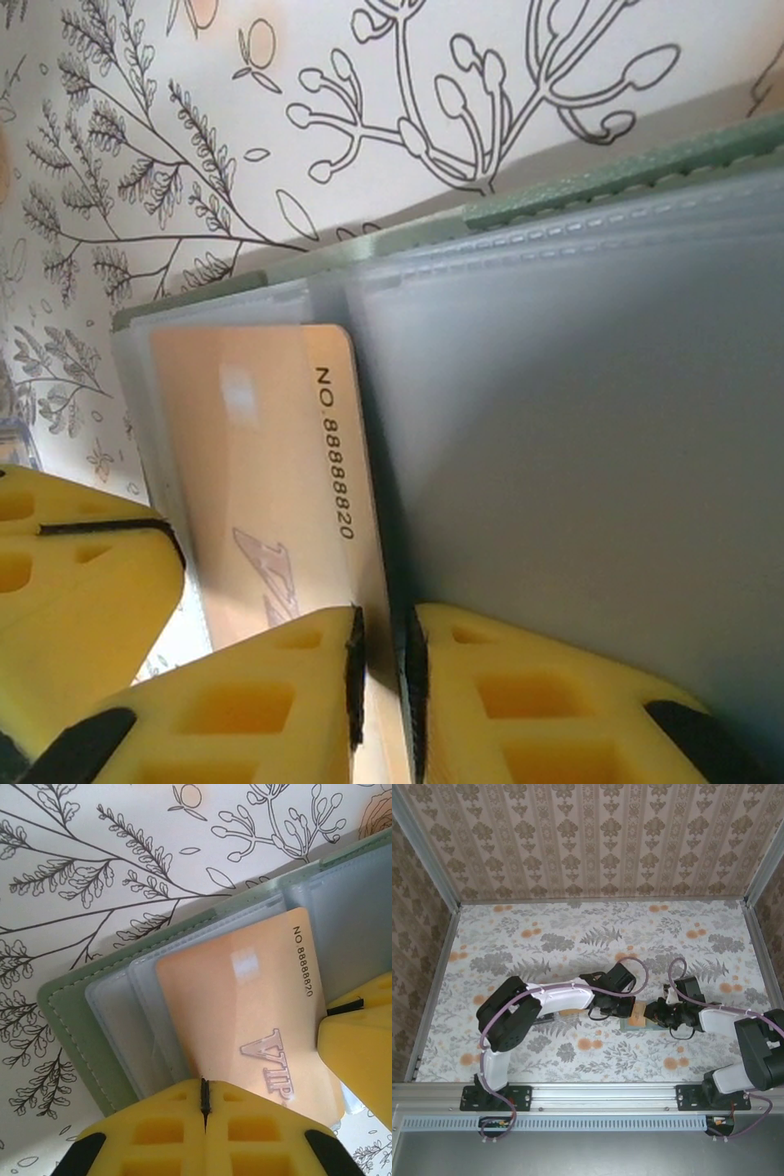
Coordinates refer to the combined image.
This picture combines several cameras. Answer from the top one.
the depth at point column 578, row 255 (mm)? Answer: 63
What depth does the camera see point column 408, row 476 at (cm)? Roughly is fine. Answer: 9
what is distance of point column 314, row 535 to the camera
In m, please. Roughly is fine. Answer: 0.10
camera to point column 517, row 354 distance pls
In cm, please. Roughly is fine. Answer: 7
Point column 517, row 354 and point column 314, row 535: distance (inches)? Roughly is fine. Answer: 2
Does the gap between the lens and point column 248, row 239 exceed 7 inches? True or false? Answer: false
